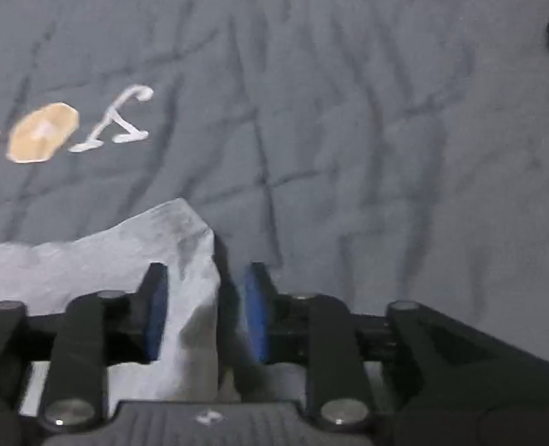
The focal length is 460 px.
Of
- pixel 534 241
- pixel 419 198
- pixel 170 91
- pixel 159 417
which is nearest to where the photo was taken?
pixel 159 417

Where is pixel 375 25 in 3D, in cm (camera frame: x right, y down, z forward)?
(8.2, -15.0, 33.7)

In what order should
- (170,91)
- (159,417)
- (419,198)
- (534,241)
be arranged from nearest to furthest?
1. (159,417)
2. (534,241)
3. (419,198)
4. (170,91)

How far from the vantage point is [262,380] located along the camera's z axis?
0.18 metres

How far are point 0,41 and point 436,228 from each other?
45.1 cm

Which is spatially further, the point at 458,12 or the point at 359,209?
the point at 458,12

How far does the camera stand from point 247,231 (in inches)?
9.28

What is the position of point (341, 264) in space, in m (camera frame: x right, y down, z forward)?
(0.031, 0.020, 0.218)

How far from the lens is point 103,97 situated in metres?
0.32

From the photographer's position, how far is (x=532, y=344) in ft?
0.58

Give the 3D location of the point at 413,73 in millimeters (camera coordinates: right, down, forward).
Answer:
(95, -97, 296)

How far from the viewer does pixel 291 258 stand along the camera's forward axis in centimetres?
22.3

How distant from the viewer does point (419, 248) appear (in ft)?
0.71

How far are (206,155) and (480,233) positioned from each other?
15.8 centimetres

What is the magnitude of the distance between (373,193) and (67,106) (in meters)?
0.23

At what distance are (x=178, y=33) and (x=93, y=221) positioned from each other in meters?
0.20

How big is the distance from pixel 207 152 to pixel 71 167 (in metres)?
0.09

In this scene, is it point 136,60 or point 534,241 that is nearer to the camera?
point 534,241

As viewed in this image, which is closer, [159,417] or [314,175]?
[159,417]

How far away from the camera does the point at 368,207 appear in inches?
9.27

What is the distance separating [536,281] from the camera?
194 millimetres

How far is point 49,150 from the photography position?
0.29 metres

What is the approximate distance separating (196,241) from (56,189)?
111 millimetres
